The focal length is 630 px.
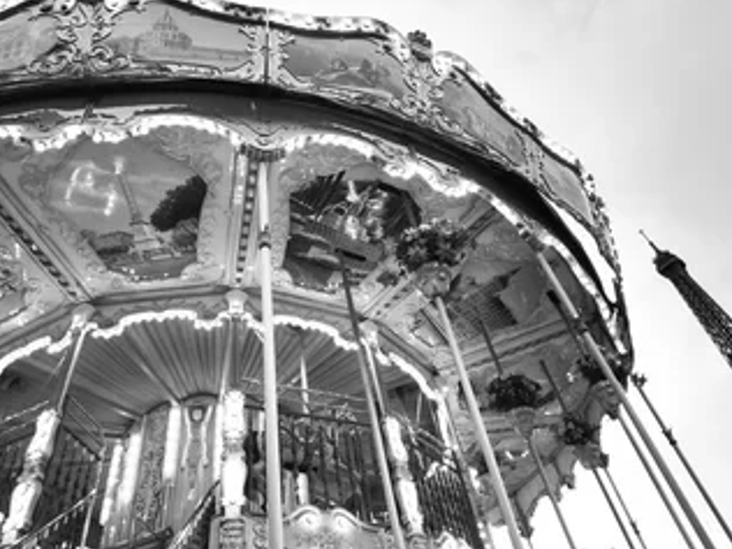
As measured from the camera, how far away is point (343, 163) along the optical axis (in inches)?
294

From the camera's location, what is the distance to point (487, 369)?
10.7 metres

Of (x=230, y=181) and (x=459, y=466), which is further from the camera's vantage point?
(x=459, y=466)

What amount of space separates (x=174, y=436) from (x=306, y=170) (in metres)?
4.40

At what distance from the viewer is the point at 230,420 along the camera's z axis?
792 centimetres

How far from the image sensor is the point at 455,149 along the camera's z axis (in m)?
7.64

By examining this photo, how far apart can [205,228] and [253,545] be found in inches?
164

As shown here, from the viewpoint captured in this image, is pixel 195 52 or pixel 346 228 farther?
pixel 346 228

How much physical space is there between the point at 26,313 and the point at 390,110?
19.8 feet

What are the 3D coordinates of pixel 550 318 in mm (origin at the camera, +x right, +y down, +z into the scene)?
(2798, 694, 9745)

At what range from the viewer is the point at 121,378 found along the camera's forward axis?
379 inches

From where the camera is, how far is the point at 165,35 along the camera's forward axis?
7.04 m

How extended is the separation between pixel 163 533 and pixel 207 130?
4.39 meters

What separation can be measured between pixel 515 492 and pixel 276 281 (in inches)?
279

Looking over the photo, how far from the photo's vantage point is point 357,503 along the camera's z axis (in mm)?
7855

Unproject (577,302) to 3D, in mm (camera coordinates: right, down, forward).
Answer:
(2974, 415, 9040)

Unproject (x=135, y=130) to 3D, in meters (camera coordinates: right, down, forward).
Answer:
(-2.40, -1.48, 6.64)

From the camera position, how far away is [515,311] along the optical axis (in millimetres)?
9666

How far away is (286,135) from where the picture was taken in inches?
266

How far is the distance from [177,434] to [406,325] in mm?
3875

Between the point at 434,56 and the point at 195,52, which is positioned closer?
the point at 195,52
